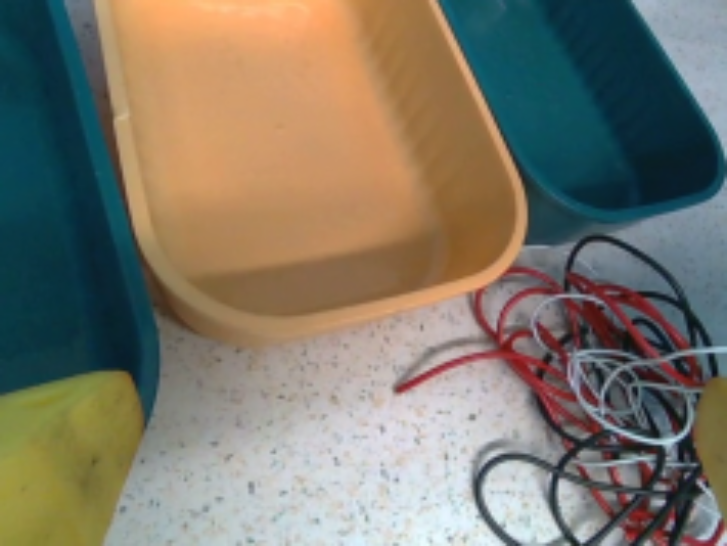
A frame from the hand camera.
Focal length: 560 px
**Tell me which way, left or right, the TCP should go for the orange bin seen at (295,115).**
Hmm, left.

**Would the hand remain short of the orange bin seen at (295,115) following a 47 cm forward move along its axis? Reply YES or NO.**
NO

